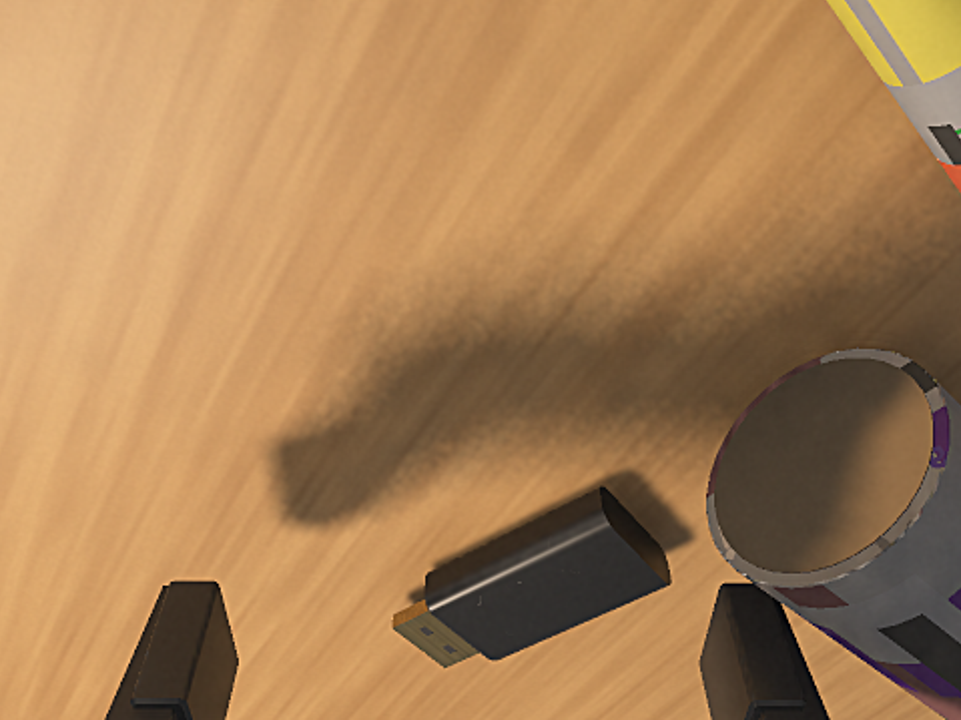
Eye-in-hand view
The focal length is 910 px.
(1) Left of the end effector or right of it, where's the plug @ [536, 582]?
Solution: Right.
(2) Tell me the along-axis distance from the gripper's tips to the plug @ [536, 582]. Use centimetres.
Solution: 1 cm.
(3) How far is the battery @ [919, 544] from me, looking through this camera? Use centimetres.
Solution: 10 cm.
